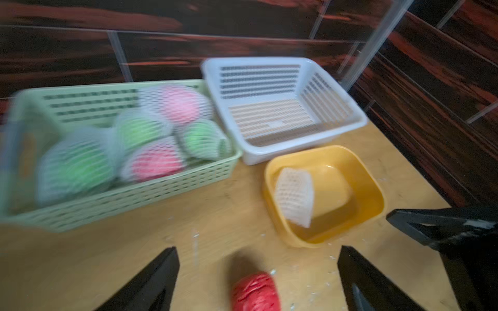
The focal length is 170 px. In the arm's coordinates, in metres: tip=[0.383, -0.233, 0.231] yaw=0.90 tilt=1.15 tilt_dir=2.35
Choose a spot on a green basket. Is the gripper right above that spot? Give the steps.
Green basket: pixel (49, 111)
Spot straight below the gripper: (218, 285)
Gap right in the picture ≈ -0.304 m
Gap up in the picture ≈ 0.212 m
Picture right, in the arm's axes = (cos(yaw), sin(yaw)) = (cos(0.90), sin(0.90)) = (0.622, 0.783)
Picture up, in the arm's axes = (-sin(yaw), cos(yaw)) = (-0.783, 0.622)
Move = gap right · picture right + gap up · picture up = -0.304 · (0.622, 0.783) + 0.212 · (-0.783, 0.622) = (-0.355, -0.106) m
New position = tip + move = (0.383, -0.233) + (-0.355, -0.106) = (0.028, -0.339) m
Length of the move = √((-0.355)² + (-0.106)²) = 0.370 m
Lined up (within 0.02 m)? 0.370 ≥ 0.02, so no
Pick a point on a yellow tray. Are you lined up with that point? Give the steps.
Yellow tray: pixel (348, 193)
Spot straight below the gripper: (218, 285)
Gap right in the picture ≈ 0.278 m
Gap up in the picture ≈ 0.169 m
Picture right, in the arm's axes = (cos(yaw), sin(yaw)) = (cos(0.90), sin(0.90)) = (0.622, 0.783)
Picture up, in the arm's axes = (-sin(yaw), cos(yaw)) = (-0.783, 0.622)
Move = gap right · picture right + gap up · picture up = 0.278 · (0.622, 0.783) + 0.169 · (-0.783, 0.622) = (0.041, 0.323) m
New position = tip + move = (0.383, -0.233) + (0.041, 0.323) = (0.424, 0.090) m
Length of the move = √(0.041² + 0.323²) = 0.326 m
Lined up (within 0.02 m)? 0.326 ≥ 0.02, so no
